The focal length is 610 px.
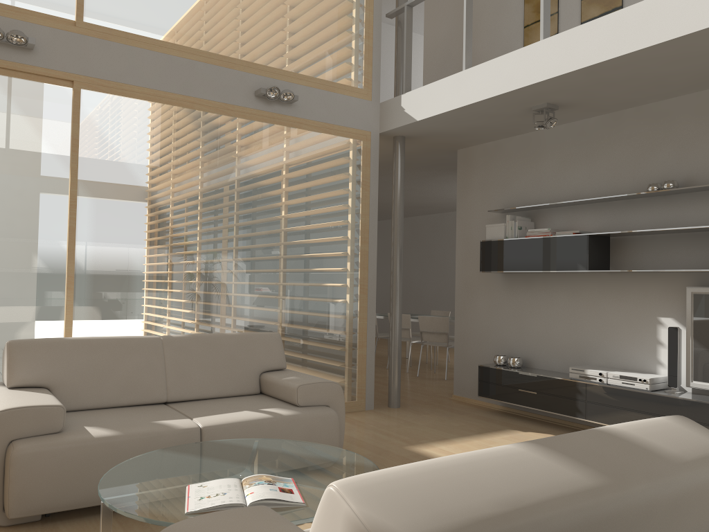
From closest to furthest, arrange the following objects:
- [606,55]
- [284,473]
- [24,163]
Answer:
1. [284,473]
2. [606,55]
3. [24,163]

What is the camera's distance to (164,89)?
15.9 ft

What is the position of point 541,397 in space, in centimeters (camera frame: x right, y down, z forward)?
(161, 113, 531)

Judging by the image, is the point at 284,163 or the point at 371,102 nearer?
the point at 284,163

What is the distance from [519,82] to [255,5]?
93.6 inches

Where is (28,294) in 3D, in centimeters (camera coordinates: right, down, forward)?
(-230, 20, 432)

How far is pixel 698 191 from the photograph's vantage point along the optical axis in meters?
4.55

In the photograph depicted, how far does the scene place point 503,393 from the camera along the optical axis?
5.66 meters

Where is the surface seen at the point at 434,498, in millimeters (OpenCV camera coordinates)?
(147, 427, 1130)

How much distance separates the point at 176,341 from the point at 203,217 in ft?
4.32

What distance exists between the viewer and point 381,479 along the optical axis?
115cm

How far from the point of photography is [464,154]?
6.62m

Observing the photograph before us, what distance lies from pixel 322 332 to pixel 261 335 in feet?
4.22

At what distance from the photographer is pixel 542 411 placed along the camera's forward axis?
5290 mm

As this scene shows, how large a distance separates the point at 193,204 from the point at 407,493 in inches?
165

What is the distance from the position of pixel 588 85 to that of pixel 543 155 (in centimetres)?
128

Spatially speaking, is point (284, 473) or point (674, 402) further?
point (674, 402)

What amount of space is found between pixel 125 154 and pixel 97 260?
834 millimetres

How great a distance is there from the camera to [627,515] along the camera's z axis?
4.34 feet

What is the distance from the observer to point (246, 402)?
399 cm

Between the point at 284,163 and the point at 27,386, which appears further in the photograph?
the point at 284,163

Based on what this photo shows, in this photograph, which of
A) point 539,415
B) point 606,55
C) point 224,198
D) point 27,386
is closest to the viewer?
point 27,386

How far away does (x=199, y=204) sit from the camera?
5002 millimetres
